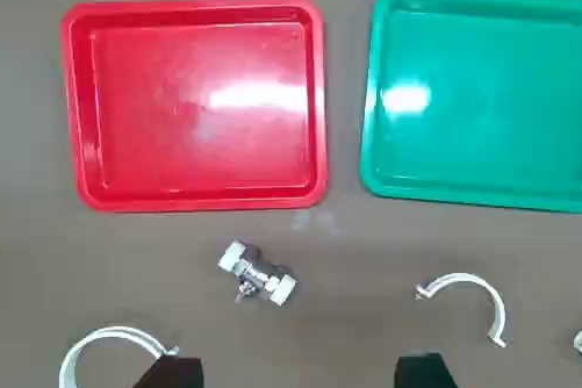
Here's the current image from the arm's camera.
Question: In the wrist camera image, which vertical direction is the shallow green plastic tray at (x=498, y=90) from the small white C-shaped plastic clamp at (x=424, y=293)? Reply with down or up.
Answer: up

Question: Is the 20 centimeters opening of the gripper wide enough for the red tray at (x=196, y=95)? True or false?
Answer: false

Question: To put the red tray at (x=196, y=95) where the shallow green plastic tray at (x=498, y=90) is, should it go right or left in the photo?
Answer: right

